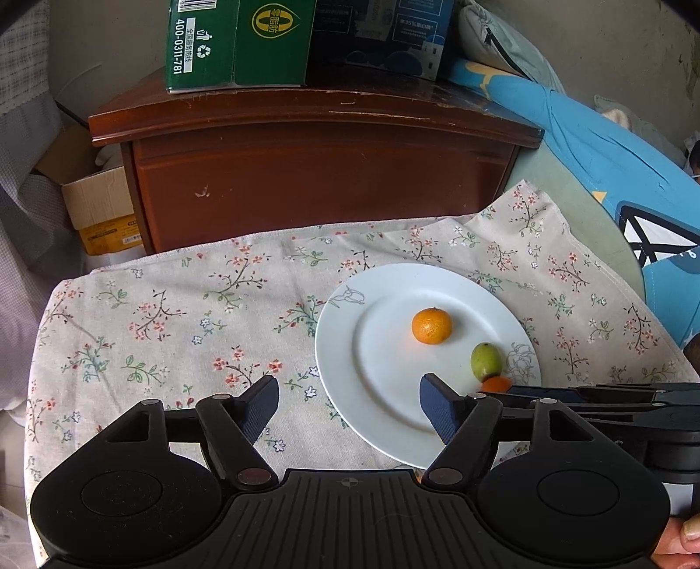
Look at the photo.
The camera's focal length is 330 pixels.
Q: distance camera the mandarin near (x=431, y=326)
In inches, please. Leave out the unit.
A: 10
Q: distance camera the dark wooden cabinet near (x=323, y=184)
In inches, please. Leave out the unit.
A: 12
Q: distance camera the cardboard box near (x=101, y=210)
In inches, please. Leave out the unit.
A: 13
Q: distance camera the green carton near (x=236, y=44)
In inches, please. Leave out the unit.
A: 7
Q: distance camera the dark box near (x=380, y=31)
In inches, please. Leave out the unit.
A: 15
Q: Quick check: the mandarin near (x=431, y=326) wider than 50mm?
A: no
